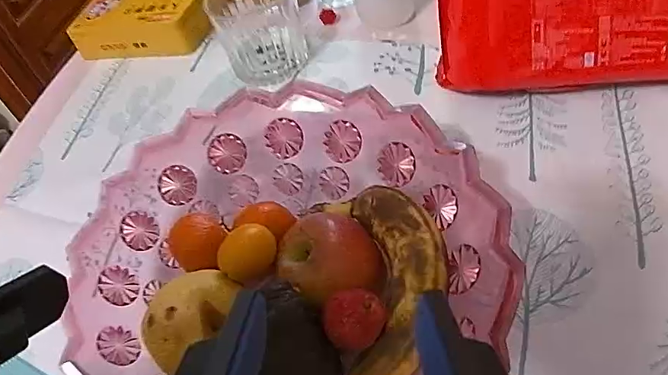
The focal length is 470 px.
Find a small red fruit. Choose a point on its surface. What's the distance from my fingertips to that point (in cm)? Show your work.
Where the fingertips would meet: at (342, 308), depth ≈ 12.9 cm
Small red fruit: at (355, 317), depth ≈ 22.3 cm
Forward = object depth - fingertip depth = 22.3 - 12.9 = 9.4 cm
Right of the fingertips ≈ 0.7 cm
Down from the fingertips ≈ 3.1 cm
Distance = sqrt(forward^2 + right^2 + down^2) = sqrt(9.4^2 + 0.7^2 + 3.1^2) = 9.9 cm
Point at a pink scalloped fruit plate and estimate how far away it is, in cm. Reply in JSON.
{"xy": [262, 129], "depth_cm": 33.3}
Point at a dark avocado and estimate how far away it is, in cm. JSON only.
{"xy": [296, 365], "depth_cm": 21.7}
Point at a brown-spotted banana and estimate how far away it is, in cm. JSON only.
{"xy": [407, 243], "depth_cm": 25.4}
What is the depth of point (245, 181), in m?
0.336
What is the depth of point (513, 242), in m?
0.305
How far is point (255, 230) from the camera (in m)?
0.269
